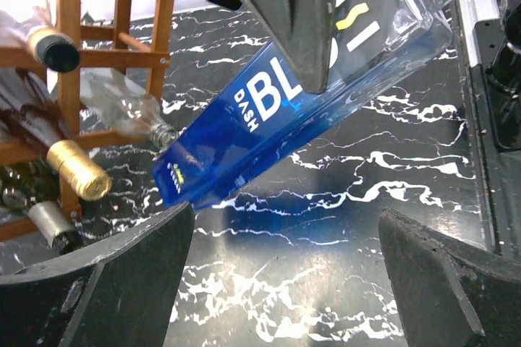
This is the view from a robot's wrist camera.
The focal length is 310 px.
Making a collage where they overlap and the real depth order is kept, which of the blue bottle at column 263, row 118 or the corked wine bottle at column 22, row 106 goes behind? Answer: The corked wine bottle.
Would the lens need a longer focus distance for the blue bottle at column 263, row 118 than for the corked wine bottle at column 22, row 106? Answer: No.
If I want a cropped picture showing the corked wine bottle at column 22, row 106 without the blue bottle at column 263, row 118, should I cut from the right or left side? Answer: Right.
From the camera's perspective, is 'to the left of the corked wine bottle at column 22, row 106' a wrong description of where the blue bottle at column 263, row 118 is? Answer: Yes.
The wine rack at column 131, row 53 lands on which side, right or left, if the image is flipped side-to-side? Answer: Right.
